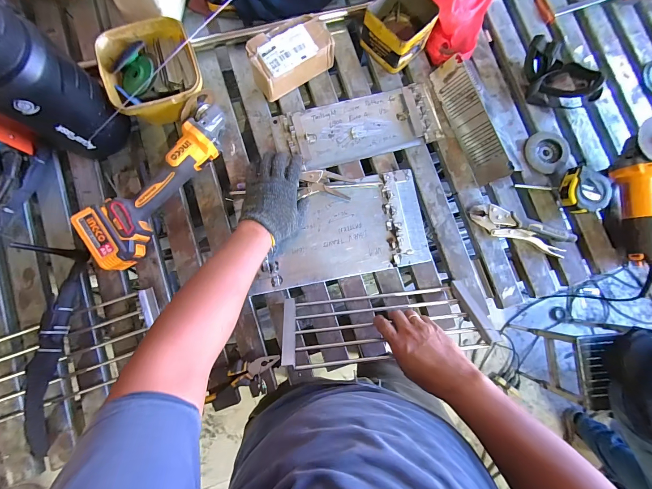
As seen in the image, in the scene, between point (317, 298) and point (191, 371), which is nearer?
point (191, 371)

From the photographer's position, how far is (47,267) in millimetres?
599

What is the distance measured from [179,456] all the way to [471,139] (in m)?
0.711

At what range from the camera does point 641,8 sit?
69.1 centimetres

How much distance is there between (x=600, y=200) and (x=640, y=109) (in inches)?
11.73

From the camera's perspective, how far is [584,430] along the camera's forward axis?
1.249 m

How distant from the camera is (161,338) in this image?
13.52 inches

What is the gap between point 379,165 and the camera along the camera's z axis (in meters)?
0.637

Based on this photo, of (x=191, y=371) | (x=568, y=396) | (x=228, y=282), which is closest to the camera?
(x=191, y=371)

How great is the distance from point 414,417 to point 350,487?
0.123 m

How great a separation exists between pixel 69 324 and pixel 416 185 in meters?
0.735

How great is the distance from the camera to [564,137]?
655 millimetres

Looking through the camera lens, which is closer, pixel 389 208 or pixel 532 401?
pixel 389 208

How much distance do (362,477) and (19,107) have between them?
65.6 cm

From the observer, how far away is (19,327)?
0.583 metres

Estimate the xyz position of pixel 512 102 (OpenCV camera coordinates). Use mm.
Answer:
(418, -319, 663)

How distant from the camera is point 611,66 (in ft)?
2.220

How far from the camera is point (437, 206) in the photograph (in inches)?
24.77

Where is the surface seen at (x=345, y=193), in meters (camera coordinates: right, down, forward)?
(0.040, -0.108, 0.624)

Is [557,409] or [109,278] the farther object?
[557,409]

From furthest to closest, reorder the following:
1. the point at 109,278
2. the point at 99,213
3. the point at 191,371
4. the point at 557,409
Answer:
the point at 557,409, the point at 109,278, the point at 99,213, the point at 191,371

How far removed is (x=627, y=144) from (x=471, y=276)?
41.7 centimetres

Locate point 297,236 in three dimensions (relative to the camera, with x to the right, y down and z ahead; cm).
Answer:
(-5.8, -1.6, 60.5)
